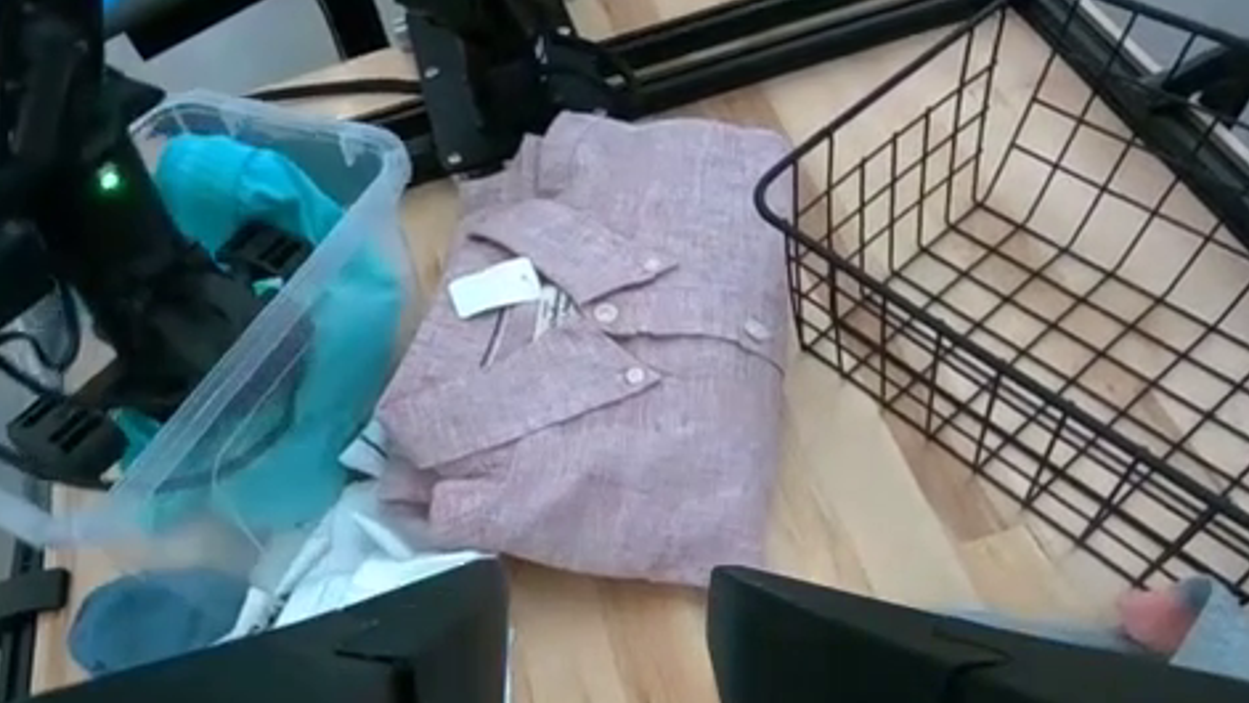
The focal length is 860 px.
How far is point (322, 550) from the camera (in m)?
0.483
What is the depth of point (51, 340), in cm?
43.3
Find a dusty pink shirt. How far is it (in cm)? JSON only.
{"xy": [584, 436], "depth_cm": 42.7}
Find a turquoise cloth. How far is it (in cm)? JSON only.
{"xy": [229, 184], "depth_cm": 48.7}
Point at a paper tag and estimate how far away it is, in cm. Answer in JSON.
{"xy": [502, 287], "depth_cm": 49.1}
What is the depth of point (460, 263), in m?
0.521
